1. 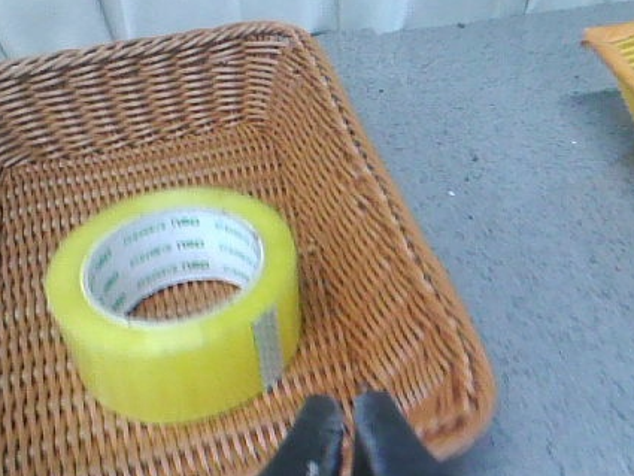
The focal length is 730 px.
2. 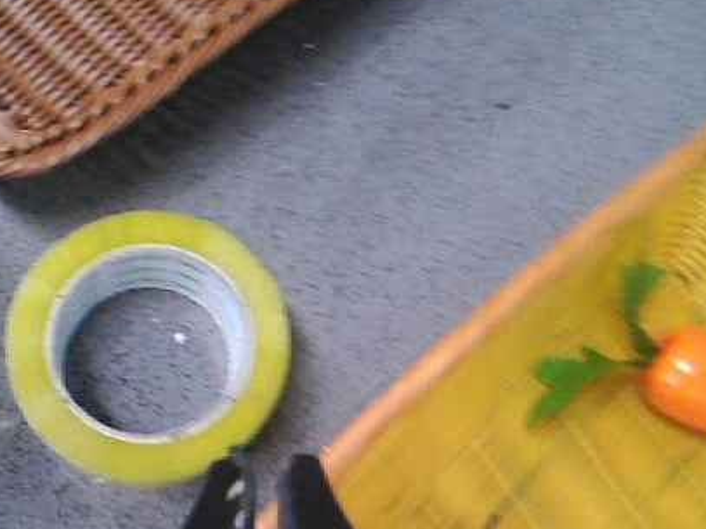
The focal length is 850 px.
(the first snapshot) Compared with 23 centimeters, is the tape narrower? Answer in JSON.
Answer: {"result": true}
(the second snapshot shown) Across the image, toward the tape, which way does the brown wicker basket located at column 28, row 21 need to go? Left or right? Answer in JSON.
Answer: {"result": "right"}
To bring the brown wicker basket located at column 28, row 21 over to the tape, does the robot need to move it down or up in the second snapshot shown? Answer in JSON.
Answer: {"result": "down"}
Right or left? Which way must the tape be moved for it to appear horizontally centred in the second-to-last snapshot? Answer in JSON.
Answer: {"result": "right"}
